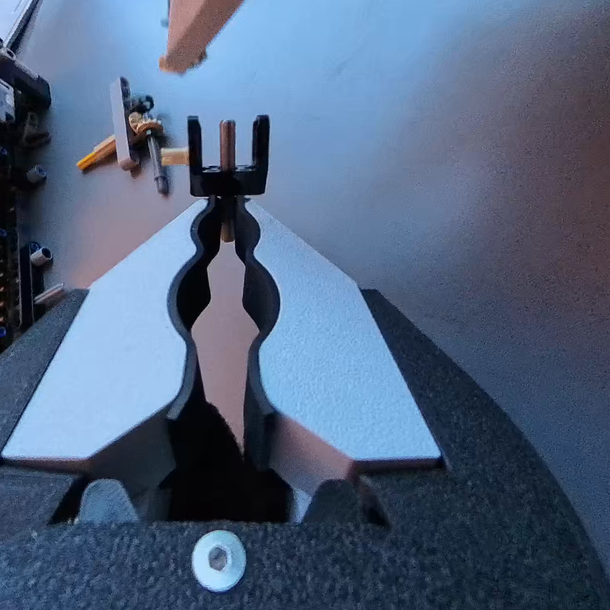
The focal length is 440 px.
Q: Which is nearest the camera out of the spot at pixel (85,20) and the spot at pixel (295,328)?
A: spot at pixel (295,328)
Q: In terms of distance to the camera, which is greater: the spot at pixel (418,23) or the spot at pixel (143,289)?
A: spot at pixel (418,23)
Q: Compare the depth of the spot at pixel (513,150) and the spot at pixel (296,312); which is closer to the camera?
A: spot at pixel (296,312)
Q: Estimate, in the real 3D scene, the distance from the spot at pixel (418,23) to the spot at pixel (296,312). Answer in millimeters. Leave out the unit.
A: 139
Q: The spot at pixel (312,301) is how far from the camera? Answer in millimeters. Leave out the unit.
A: 96
